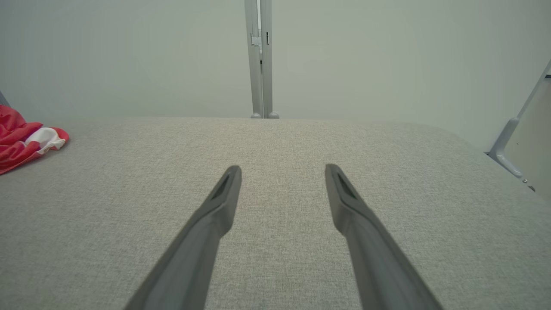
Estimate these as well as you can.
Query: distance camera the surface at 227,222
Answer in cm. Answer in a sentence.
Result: The camera sees the surface at 227,222 at a depth of 8.7 centimeters.
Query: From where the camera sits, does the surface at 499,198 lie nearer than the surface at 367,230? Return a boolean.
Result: False
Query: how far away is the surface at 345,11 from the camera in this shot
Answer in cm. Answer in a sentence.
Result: By my estimate, the surface at 345,11 is 51.9 centimeters from the camera.
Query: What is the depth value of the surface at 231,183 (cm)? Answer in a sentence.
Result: The distance between the camera and the surface at 231,183 comes out to 9.7 centimeters.
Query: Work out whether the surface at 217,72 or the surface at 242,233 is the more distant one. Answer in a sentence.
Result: Of the surface at 217,72 and the surface at 242,233, the one sitting further away is the surface at 217,72.
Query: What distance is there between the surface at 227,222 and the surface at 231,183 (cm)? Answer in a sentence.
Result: The distance from the surface at 227,222 to the surface at 231,183 is 1.7 centimeters.
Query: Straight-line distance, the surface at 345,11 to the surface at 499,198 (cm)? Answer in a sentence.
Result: Taking depth into account, the surface at 345,11 and the surface at 499,198 are 49.7 centimeters apart.
